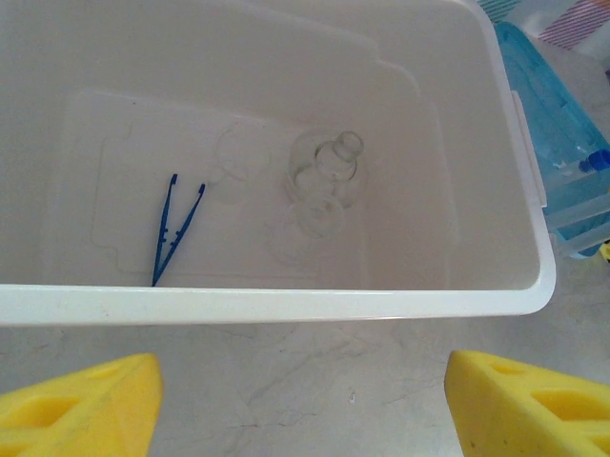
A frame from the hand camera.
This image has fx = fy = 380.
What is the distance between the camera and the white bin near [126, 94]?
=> roughly 335 millimetres
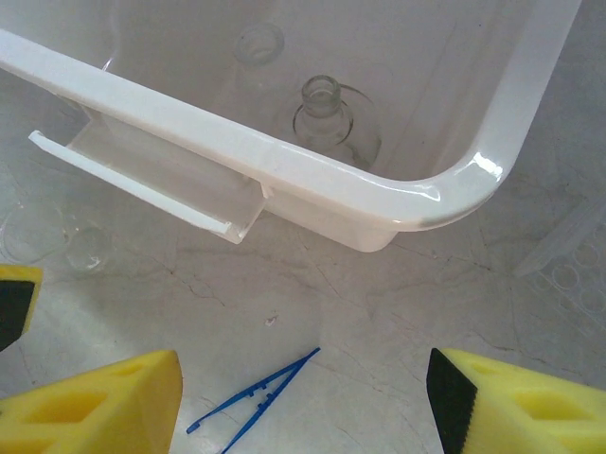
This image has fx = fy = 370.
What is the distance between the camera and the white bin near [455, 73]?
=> roughly 305 millimetres
